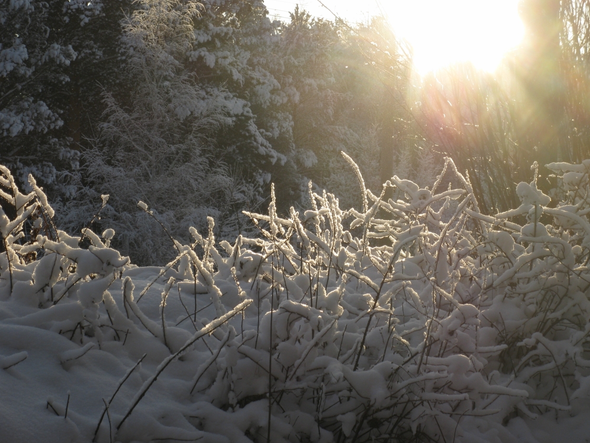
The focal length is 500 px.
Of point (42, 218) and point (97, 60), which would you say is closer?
point (42, 218)

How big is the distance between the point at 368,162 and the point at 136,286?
2250 centimetres

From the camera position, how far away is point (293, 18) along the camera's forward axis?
2136 centimetres

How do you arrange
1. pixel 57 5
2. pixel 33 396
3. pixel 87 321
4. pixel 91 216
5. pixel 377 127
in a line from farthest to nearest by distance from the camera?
pixel 377 127 > pixel 57 5 > pixel 91 216 > pixel 87 321 > pixel 33 396

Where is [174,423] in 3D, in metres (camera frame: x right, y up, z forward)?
(-0.28, -0.47, 1.18)

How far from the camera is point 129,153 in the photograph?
1319cm

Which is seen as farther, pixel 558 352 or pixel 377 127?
pixel 377 127

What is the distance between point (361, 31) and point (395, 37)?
0.76 ft

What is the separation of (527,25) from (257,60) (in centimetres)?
1762

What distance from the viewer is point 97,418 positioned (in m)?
1.09

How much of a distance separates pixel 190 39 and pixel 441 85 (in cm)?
1402

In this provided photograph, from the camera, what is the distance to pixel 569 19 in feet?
9.40

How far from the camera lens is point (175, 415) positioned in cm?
120

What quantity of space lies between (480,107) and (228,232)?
34.6 ft

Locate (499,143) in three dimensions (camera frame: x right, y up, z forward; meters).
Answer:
(1.29, 0.49, 3.19)

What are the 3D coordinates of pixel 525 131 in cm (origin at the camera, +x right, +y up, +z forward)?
(140, 54, 307)

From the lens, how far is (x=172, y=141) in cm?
1376

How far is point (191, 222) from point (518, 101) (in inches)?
398

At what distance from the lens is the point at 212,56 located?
53.8 feet

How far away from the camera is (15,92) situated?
1307cm

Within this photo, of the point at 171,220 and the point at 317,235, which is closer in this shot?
the point at 317,235

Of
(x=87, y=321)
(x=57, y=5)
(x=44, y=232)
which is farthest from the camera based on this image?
(x=57, y=5)

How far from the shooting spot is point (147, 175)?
526 inches
